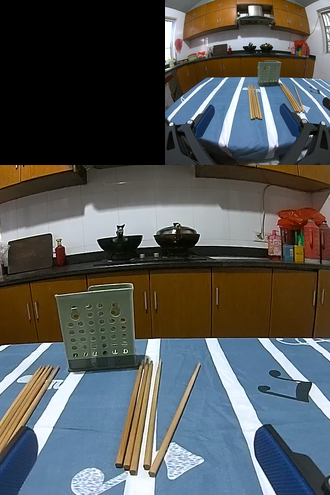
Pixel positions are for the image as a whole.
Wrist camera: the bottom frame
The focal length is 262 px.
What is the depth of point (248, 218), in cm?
183.1
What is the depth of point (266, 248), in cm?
191.7
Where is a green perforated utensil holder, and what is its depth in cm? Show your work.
Location: (98, 328)
Edge pixels: (61, 331), (134, 325)
Size in pixels = √((134 - 61)² + (331 - 325)²) = 73 px
Actual size ≈ 12.7 cm
Distance from the camera = focal length × actual size / size in pixels = 262 × 12.7 / 73 = 45.6 cm
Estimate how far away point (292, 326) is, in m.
1.601
